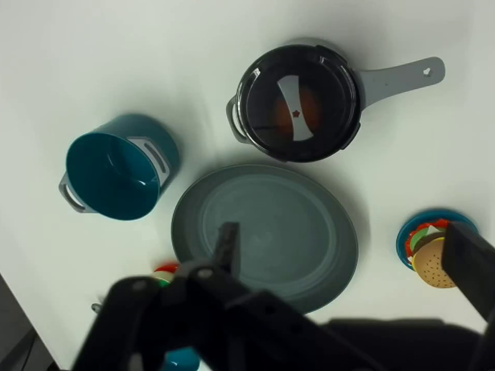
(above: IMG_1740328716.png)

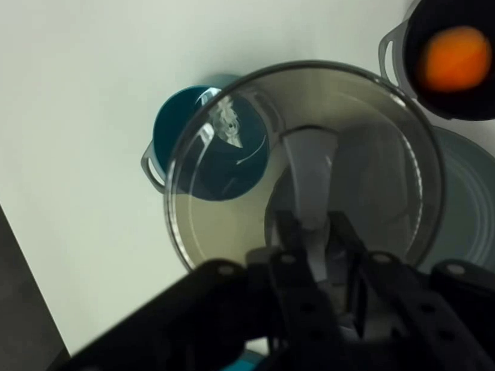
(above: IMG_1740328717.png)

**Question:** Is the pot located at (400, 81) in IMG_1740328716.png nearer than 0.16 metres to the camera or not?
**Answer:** no

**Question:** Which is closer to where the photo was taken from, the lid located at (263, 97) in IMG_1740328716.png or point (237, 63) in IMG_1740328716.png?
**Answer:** the lid located at (263, 97) in IMG_1740328716.png

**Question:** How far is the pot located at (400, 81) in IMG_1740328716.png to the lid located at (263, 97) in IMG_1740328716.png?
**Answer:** 0.122 metres

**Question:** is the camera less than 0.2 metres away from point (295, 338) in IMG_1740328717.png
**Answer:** yes

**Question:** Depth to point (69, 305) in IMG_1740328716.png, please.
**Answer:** 0.715 metres

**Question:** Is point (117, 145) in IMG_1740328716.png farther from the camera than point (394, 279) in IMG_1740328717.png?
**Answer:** yes

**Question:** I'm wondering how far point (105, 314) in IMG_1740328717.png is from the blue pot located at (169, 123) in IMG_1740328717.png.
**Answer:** 0.364 metres

